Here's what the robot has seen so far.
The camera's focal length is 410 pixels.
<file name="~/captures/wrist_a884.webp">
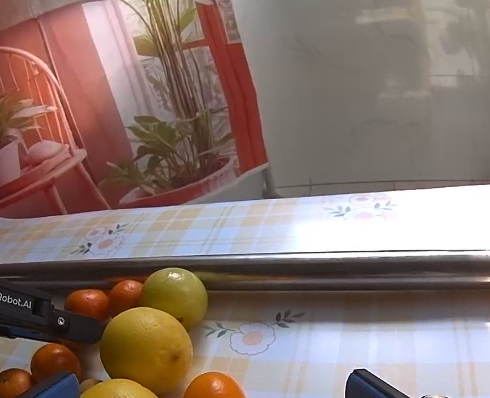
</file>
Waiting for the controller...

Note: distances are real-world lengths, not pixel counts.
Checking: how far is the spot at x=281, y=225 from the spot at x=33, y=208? 29.5 inches.
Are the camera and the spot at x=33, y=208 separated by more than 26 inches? Yep.
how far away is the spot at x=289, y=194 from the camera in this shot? 55.7 inches.
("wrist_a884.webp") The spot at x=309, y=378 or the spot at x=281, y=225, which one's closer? The spot at x=309, y=378.
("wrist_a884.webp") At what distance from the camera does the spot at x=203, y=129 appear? 42.9 inches.
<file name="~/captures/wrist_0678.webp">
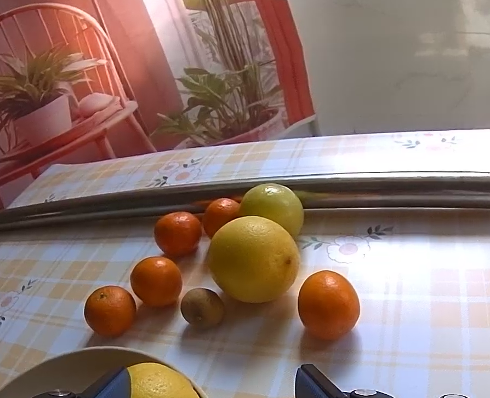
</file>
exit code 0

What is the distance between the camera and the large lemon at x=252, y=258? 9.3 inches.
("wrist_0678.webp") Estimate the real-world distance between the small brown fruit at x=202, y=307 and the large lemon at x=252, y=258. 1.8 inches.
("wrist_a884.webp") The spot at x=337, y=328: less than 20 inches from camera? Yep.
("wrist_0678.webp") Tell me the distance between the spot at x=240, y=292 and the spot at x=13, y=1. 34.4 inches.
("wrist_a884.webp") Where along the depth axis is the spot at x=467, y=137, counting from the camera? 48.4 inches.
